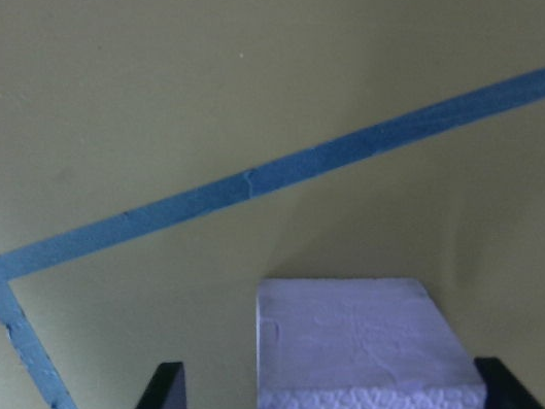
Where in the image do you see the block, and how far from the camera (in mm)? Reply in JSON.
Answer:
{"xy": [363, 360], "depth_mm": 125}

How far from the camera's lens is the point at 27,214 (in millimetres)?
166

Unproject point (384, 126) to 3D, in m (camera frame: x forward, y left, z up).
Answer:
(0.158, -0.038, 0.026)

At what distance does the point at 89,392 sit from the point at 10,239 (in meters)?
0.07

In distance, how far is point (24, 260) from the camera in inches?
6.72

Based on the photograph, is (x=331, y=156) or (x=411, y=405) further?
(x=331, y=156)

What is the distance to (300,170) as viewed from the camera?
0.532 feet

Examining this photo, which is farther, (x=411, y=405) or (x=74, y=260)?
(x=74, y=260)

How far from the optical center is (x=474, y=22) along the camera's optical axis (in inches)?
5.84

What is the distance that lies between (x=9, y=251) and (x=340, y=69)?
0.13 metres

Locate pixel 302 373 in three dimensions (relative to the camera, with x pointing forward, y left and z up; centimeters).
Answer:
(12.0, -0.8, -4.3)

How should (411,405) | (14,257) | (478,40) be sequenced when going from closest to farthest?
(411,405) → (478,40) → (14,257)

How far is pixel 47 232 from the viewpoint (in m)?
0.17

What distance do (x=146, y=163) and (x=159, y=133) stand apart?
11 millimetres

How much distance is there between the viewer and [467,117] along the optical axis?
0.16 meters

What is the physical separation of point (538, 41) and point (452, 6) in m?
0.03

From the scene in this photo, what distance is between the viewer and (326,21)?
14.8cm

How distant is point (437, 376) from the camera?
0.12 m
